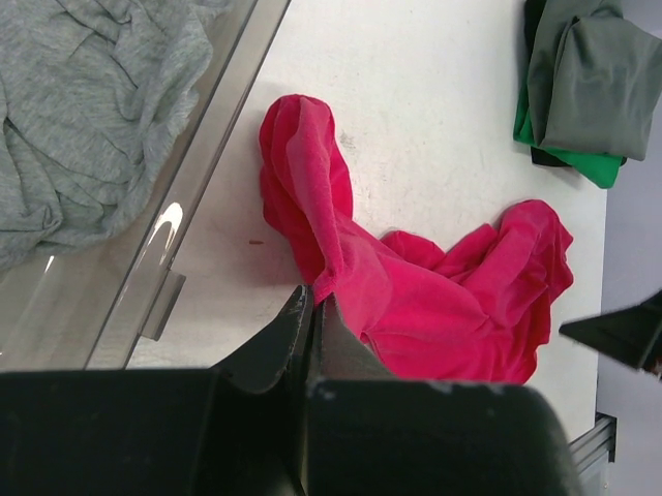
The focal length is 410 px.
* **the surface at <374, 97> observed depth (cm):** 39.2
* **more distant of the surface at <201, 236> / the surface at <74, 282>:** surface at <201, 236>
* **distance camera to the surface at <53, 289> (cm):** 24.5
* **nearer the camera, the surface at <559, 388> or the surface at <296, 216>:** surface at <296, 216>
